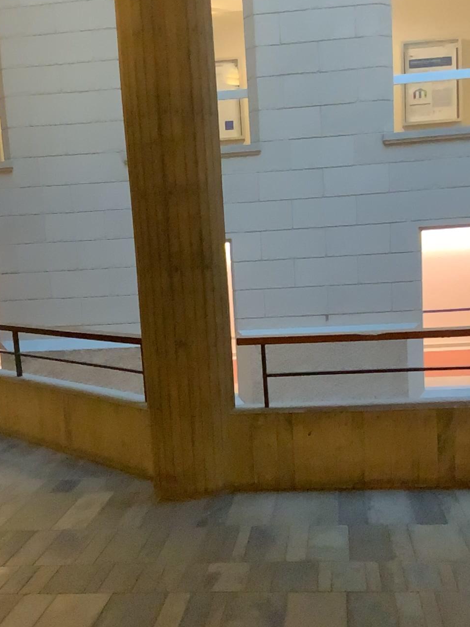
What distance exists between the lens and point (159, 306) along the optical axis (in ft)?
14.8

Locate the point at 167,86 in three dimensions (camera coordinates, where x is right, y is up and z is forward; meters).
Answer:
(-0.38, 1.26, 4.39)

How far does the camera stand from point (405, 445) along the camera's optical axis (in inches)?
179

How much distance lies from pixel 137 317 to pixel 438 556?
84.1 inches

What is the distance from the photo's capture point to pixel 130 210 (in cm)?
448

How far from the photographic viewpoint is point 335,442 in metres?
4.61

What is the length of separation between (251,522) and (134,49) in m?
2.66

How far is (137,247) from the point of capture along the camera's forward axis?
4454 millimetres

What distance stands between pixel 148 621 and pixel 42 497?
6.07ft

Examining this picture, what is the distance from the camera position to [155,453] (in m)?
4.70

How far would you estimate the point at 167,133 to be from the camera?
4411 millimetres

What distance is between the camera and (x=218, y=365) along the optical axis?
4.59 metres

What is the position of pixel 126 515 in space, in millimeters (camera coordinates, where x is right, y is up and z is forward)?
(-615, -1147, 4385)

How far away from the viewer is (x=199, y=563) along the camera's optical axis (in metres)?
3.64

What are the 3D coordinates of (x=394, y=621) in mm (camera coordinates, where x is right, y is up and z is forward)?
(619, -1197, 2964)
